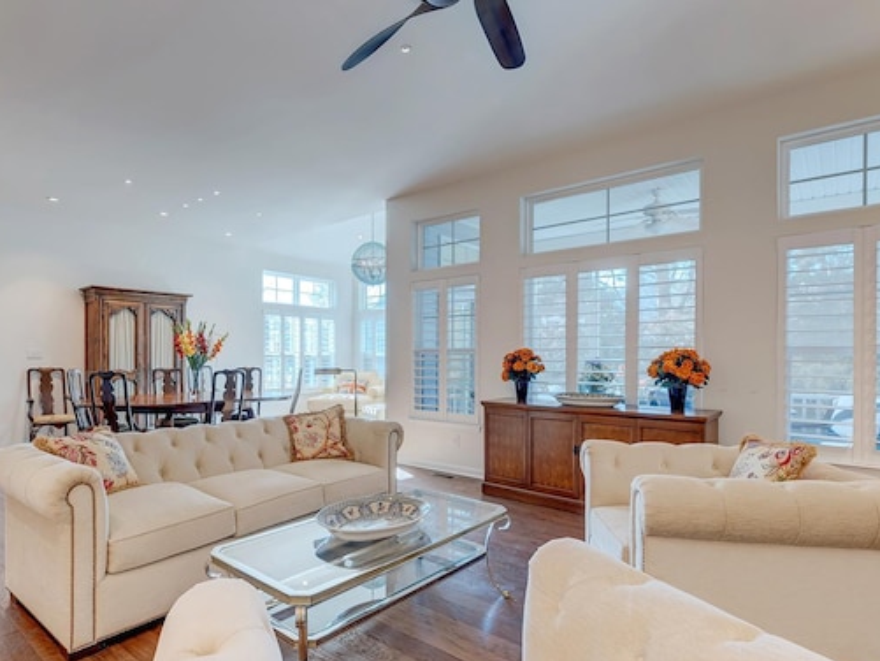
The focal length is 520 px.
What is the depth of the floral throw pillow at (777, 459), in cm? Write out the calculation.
Edge pixels: (737, 456), (809, 465)
Real size: about 30.6 cm
Size in the image = sqrt((809 - 737)^2 + (465 - 456)^2) = 73 px
Distance from the camera = focal length * real size / size in the image = 520 * 30.6 / 73 = 218.0 cm
